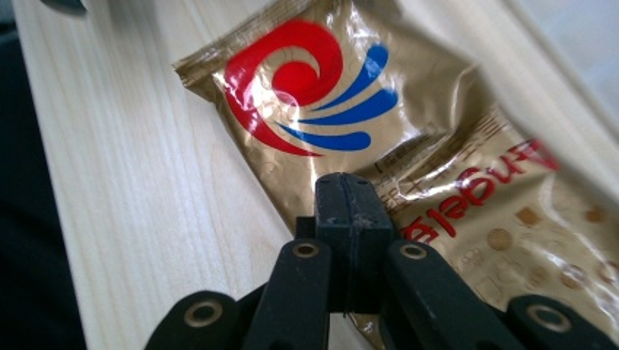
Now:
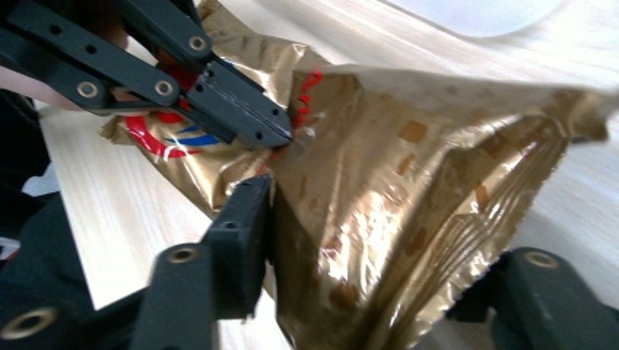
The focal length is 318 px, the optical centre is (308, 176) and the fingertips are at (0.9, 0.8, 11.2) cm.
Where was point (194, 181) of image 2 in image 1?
[305, 191]
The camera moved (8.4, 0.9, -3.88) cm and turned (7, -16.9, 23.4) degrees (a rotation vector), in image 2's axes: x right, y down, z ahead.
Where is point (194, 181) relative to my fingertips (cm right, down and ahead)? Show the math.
In image 1: (305, 191)
Lens distortion: small
Without the rotation = (305, 191) rotated by (-7, 16.9, -23.4) degrees = (414, 211)
Disparity in x = 414 − 194 = 220 px
Pixels from centre = 414 − 308 = 106 px
Depth = (focal length × move right − pixels from centre × move ahead) / disparity = (318 × 8.4 − 106 × (-3.88)) / 220 = (2671.2 − (-411.28)) / 220 = 3082.48 / 220 = 14.0 cm
Right of the camera = (x − centre x) × depth / focal length = (194 − 308) × 14.0 / 318 = -5.0 cm
Down from the camera = (y − centre y) × depth / focal length = (181 − 176) × 14.0 / 318 = 0.2 cm
From the fingertips = (right, down, depth) − fingertips = (-5.0, 0.2, 14.0) − (0.9, 0.8, 11.2) = (-5.9, -0.6, 2.8) cm
Is that point where the fingertips would close? no
